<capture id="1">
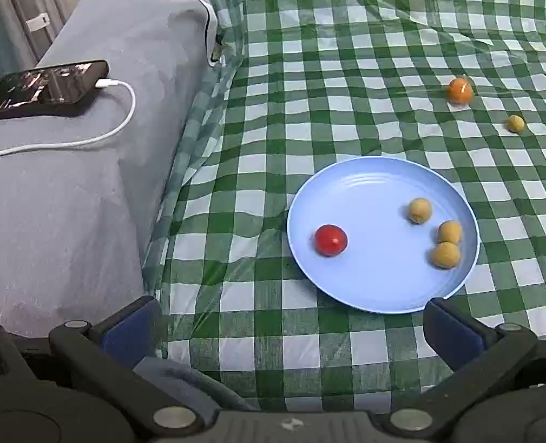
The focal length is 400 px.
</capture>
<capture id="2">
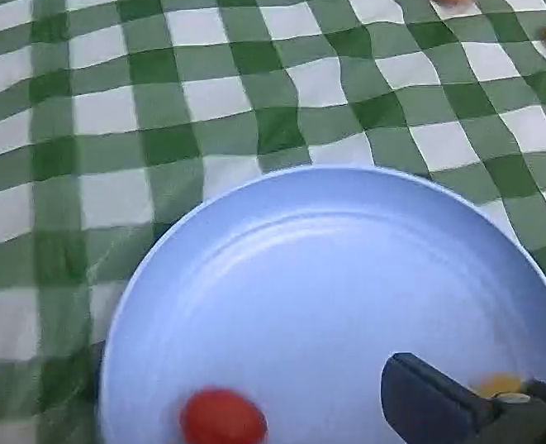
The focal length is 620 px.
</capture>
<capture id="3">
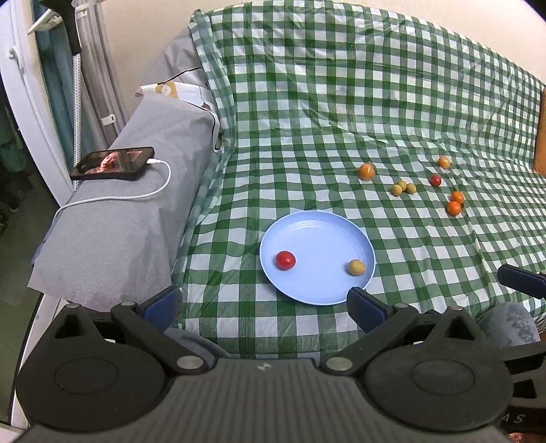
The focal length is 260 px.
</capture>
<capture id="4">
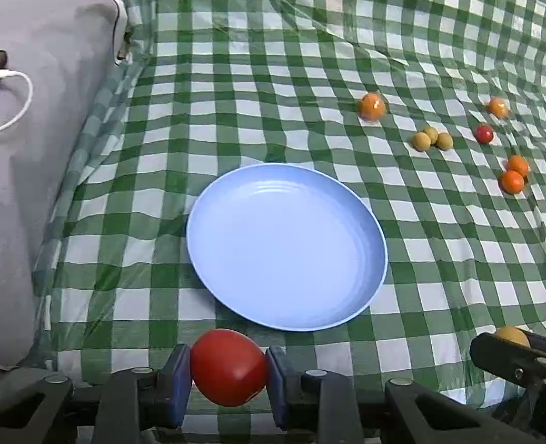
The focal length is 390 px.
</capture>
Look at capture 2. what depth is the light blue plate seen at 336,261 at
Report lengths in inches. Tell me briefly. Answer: 10.8 inches.
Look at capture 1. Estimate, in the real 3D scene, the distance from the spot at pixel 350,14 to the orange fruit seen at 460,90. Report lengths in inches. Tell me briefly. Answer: Looks like 9.8 inches.
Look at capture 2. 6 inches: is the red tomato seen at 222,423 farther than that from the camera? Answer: yes
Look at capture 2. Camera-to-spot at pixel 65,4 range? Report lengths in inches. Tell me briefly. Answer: The camera is 14.4 inches from the spot at pixel 65,4.
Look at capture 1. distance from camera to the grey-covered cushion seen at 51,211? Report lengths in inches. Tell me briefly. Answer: About 10.9 inches.
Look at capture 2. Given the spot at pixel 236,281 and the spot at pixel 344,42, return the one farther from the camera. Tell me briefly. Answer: It would be the spot at pixel 344,42.
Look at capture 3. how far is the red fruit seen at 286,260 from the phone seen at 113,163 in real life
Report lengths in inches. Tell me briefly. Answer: It comes to 12.7 inches.
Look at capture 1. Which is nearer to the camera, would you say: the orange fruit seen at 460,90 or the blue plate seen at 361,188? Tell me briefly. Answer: Should be the blue plate.
